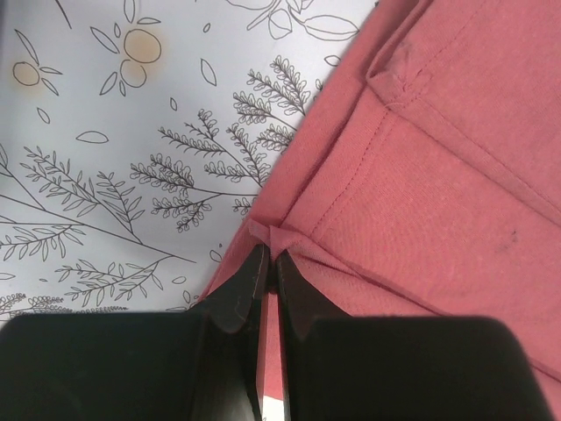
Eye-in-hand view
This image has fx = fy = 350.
The distance from the camera to pixel (x=223, y=203) is 5.7 inches.
Taking depth into account, pixel (x=223, y=203) and pixel (x=175, y=32) are 2.6 inches apart.
In the real scene, pixel (x=407, y=238) and pixel (x=224, y=32) are separated by 4.6 inches, point to point.
From the lens, pixel (x=175, y=32) is about 4.7 inches away.
From where the picture was taken, pixel (x=224, y=32) is about 4.8 inches away.
Of pixel (x=407, y=238) and pixel (x=239, y=374), the lower depth value goes to pixel (x=239, y=374).
